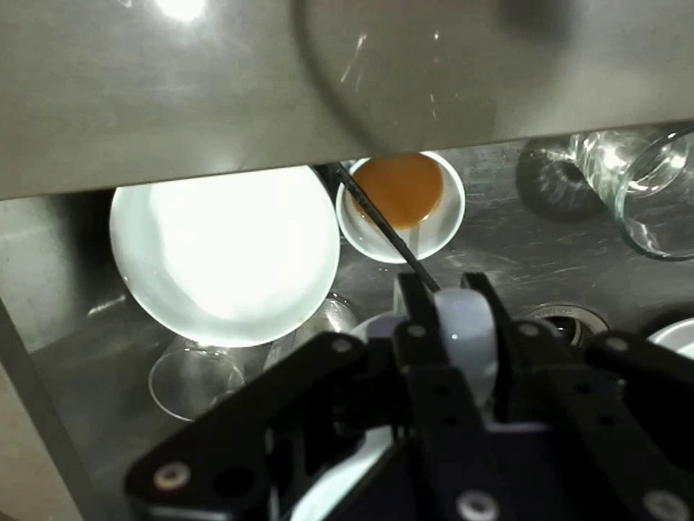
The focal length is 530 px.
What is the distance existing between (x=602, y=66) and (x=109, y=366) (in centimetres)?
38.5

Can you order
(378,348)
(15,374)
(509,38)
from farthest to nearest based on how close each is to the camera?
(15,374), (509,38), (378,348)

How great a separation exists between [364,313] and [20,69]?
1.126 ft

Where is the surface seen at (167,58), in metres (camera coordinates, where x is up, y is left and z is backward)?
(0.081, 0.072, -0.214)

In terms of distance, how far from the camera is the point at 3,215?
0.30 metres

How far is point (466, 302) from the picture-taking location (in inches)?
5.60

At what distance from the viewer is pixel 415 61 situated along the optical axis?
21.1 cm

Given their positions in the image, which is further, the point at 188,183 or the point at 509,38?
the point at 188,183

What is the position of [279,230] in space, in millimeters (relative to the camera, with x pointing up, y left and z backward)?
(22, 49, -381)

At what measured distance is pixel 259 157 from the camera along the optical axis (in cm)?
23.0

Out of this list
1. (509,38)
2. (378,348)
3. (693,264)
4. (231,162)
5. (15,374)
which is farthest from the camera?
(693,264)

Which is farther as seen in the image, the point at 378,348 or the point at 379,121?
the point at 379,121

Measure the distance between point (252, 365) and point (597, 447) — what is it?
0.39 meters

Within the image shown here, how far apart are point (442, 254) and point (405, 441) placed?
387 millimetres

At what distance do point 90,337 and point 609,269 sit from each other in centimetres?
43.6

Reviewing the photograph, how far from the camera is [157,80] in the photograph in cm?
21.8

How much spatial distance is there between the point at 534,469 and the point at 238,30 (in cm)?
18.9

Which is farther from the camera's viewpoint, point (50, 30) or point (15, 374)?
point (15, 374)

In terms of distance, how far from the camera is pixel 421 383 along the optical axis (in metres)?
0.10

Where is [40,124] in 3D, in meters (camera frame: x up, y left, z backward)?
(0.058, 0.131, -0.228)

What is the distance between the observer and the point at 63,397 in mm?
345

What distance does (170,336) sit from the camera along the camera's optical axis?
460 millimetres

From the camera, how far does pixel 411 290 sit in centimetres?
15.4
